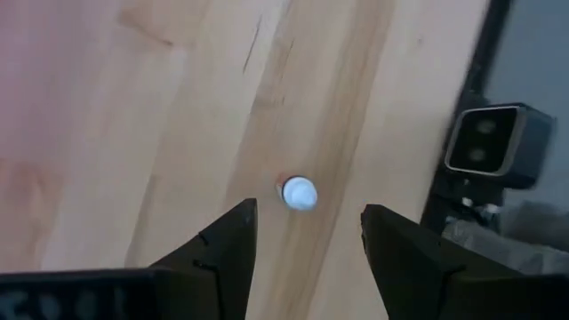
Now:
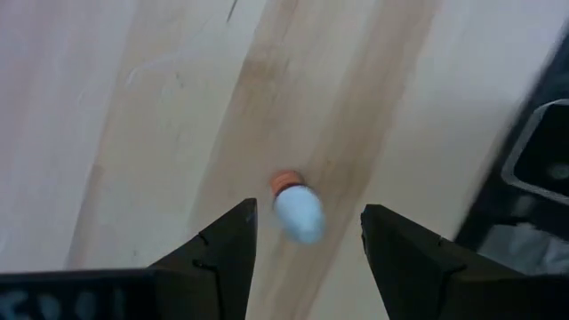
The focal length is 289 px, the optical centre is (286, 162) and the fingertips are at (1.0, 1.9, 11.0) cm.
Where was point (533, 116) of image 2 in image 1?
[458, 120]
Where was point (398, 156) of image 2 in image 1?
[369, 157]
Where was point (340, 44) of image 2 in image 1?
[318, 81]
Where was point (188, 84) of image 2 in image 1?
[218, 117]
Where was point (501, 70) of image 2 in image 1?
[431, 90]
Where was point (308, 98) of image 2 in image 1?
[300, 119]
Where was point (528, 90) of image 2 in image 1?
[453, 103]
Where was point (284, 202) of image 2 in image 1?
[290, 189]
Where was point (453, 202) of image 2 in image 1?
[415, 190]
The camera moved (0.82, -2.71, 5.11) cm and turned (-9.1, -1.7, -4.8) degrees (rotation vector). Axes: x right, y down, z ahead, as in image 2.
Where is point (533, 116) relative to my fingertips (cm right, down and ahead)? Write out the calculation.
Match in image 1: (458, 120)
Lens distortion: small
Corrected for the turn = (458, 120) rotated by (9.1, 1.7, 4.8) degrees = (481, 86)
Disparity in x = 481 − 533 = -52 px
Pixels from centre = 481 − 286 = 195 px
Depth = (focal length × move right − pixels from centre × move ahead) / disparity = (289 × 0.82 − 195 × 5.11) / (-52) = (236.98 − 996.45) / (-52) = -759.47 / (-52) = 14.6 cm
Right of the camera ≈ 12.7 cm
Down from the camera ≈ -2.4 cm
From the fingertips = (right, down, depth) − fingertips = (12.7, -2.4, 14.6) − (1.0, 1.9, 11.0) = (11.7, -4.3, 3.6) cm
Would closing now pinch that exact spot? no
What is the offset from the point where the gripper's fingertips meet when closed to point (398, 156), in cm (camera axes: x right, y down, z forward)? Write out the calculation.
Match in image 1: (369, 157)
Lens distortion: small
Corrected for the turn = (369, 157) rotated by (9.1, 1.7, 4.8) degrees = (382, 118)
Disparity in y = 118 − 156 = -38 px
Pixels from centre = 118 − 162 = -44 px
Depth = (focal length × move down − pixels from centre × move ahead) / disparity = (289 × (-2.71) − (-44) × 5.11) / (-38) = (-783.19 − (-224.84)) / (-38) = -558.35 / (-38) = 14.7 cm
Right of the camera = (x − centre x) × depth / focal length = (398 − 286) × 14.7 / 289 = 5.7 cm
Down from the camera = (y − centre y) × depth / focal length = (156 − 162) × 14.7 / 289 = -0.3 cm
From the fingertips = (right, down, depth) − fingertips = (5.7, -0.3, 14.7) − (1.0, 1.9, 11.0) = (4.7, -2.2, 3.7) cm
Would closing now pinch that exact spot? no
